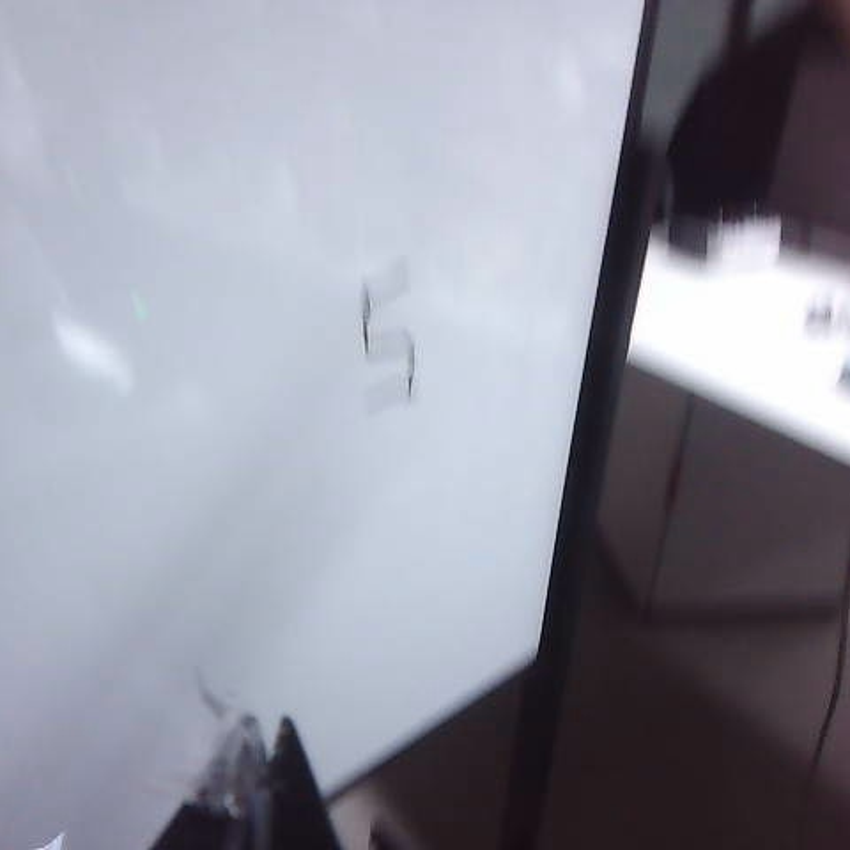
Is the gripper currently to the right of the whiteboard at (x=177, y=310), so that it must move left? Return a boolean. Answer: true
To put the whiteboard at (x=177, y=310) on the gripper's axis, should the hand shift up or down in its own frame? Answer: down
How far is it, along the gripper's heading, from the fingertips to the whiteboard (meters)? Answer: 0.332m
